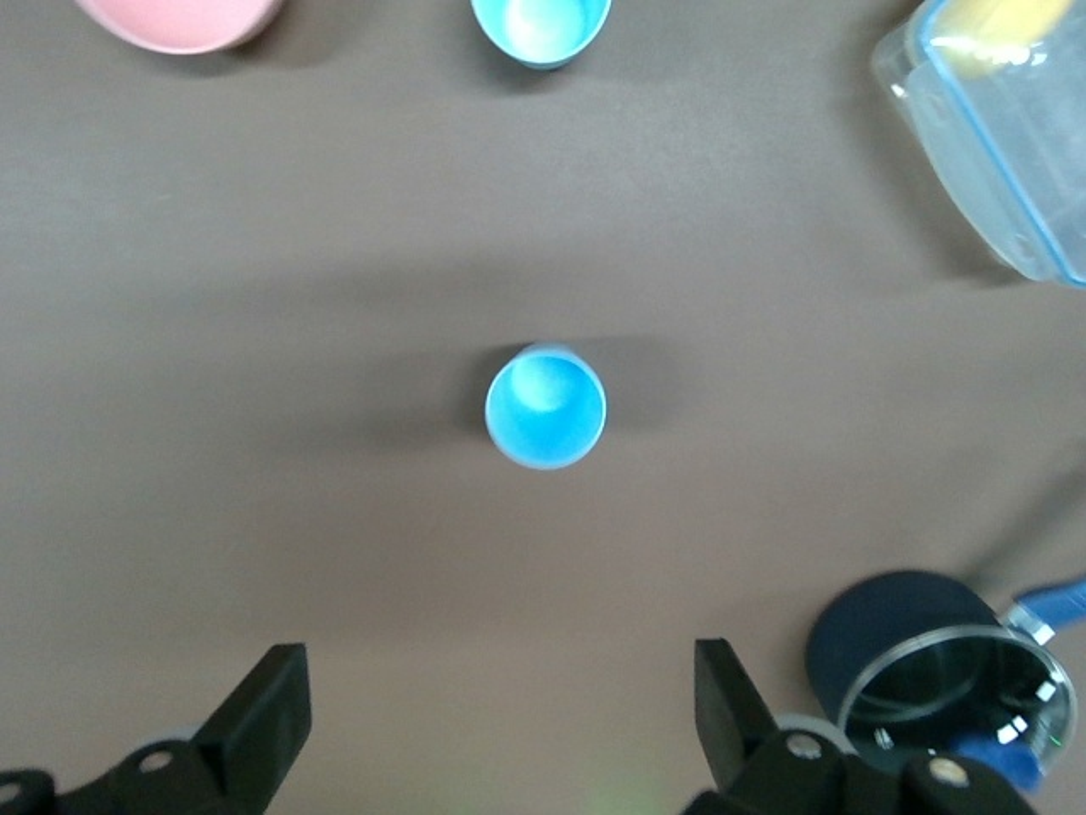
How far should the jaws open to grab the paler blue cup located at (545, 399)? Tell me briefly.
I'd put it at 87 millimeters.
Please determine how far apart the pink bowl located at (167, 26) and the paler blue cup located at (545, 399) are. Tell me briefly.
They're about 339 millimeters apart.
